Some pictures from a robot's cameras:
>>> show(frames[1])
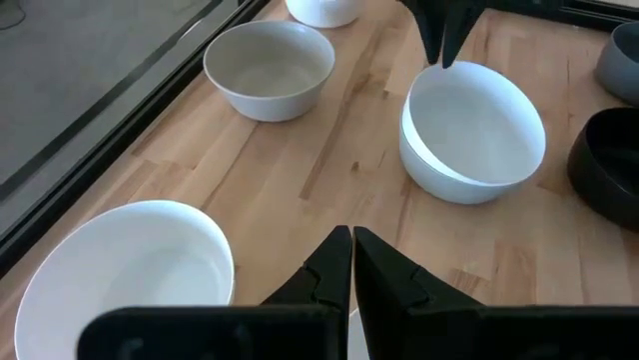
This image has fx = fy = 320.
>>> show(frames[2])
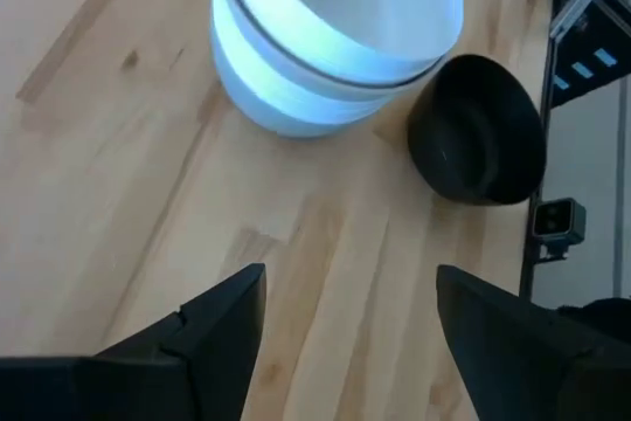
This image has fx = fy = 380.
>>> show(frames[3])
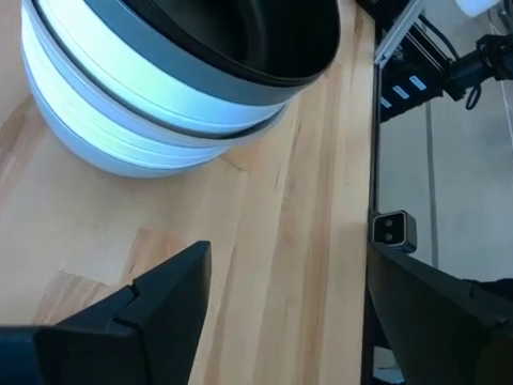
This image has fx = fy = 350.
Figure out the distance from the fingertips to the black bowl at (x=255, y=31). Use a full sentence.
Distance from the claw tips to the black bowl at (x=255, y=31) is estimated at 25 cm.
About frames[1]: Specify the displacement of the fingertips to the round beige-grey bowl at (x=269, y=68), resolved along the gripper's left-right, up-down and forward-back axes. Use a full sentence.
The end effector reaches the round beige-grey bowl at (x=269, y=68) with its fingertips after moving 9 cm left, 5 cm up and 41 cm forward.
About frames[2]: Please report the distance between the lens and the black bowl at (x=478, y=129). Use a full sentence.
The black bowl at (x=478, y=129) is at a depth of 46 cm.
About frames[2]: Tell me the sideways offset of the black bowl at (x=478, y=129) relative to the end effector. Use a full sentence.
Laterally, the black bowl at (x=478, y=129) lies away from the gripper tips by 18 cm right.
